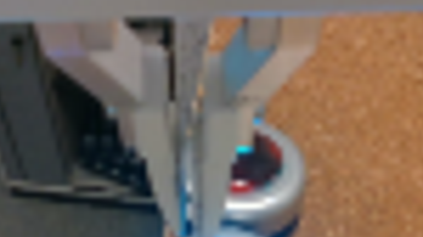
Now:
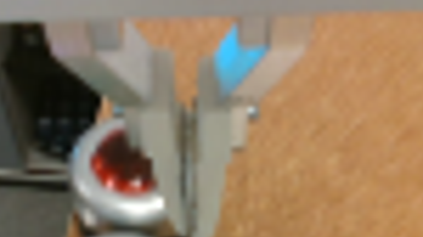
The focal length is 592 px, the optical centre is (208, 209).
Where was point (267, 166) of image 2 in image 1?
[356, 172]
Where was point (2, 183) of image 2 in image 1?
[46, 198]
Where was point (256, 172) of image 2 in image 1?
[345, 177]
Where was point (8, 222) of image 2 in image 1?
out of view
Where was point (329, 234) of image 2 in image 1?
out of view
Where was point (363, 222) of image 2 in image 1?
out of view
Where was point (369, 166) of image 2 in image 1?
out of view
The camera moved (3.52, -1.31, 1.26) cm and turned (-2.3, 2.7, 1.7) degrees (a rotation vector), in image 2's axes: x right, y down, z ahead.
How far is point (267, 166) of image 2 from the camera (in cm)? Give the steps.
Match in image 1: (356, 172)
Lens distortion: small
Corrected for the turn = (356, 172) rotated by (2.3, -2.7, -1.7) degrees = (326, 145)
Disparity in x = 326 - 267 = 59 px
Pixels from centre = 326 - 208 = 118 px
Depth = (focal length * move right - pixels from centre * move ahead) / disparity = (592 * 3.52 - 118 * 1.26) / 59 = (2083.84 - 148.68) / 59 = 1935.16 / 59 = 32.8 cm
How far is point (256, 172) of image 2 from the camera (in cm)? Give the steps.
Match in image 1: (345, 177)
Lens distortion: small
Corrected for the turn = (345, 177) rotated by (2.3, -2.7, -1.7) degrees = (315, 150)
Disparity in x = 315 - 256 = 59 px
Pixels from centre = 315 - 208 = 107 px
Depth = (focal length * move right - pixels from centre * move ahead) / disparity = (592 * 3.52 - 107 * 1.26) / 59 = (2083.84 - 134.82) / 59 = 1949.02 / 59 = 33.0 cm
